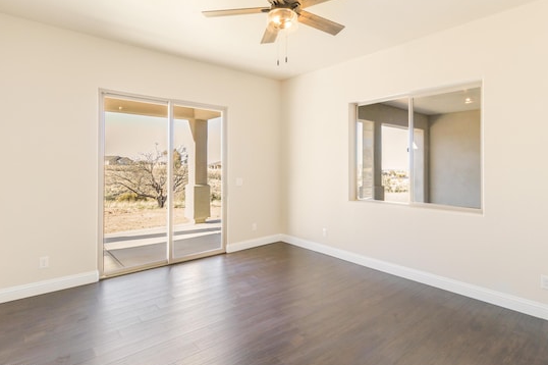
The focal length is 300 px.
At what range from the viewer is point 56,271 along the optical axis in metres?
3.59

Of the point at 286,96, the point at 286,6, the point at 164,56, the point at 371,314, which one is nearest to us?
the point at 286,6

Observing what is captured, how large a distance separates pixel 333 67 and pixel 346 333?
12.3 feet

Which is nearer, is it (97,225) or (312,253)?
(97,225)

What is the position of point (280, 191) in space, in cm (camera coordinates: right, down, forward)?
(14, 16, 564)

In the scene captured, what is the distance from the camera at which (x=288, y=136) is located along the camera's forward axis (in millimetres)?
5456

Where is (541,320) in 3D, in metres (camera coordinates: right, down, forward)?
(2.49, 1.28, 2.65)

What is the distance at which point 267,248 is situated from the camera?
5.19 m

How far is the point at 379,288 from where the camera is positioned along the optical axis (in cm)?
346

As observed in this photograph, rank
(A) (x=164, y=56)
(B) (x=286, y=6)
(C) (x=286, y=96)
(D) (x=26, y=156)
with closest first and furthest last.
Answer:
(B) (x=286, y=6) < (D) (x=26, y=156) < (A) (x=164, y=56) < (C) (x=286, y=96)

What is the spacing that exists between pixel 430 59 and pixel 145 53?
146 inches

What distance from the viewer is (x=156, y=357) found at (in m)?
2.31

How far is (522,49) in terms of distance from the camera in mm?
2729

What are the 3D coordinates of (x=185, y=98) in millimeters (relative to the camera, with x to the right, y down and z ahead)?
(-1303, -1259, 4463)

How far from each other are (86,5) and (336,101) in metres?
3.30

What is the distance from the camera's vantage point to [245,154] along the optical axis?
516 centimetres

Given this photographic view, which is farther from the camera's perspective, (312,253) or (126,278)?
(312,253)

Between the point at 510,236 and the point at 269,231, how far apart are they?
3.63 metres

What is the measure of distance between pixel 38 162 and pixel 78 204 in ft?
2.03

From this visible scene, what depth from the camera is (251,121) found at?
5.20 metres

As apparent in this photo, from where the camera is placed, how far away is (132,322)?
2.83 m

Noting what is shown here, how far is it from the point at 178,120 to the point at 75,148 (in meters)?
1.36

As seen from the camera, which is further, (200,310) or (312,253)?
(312,253)
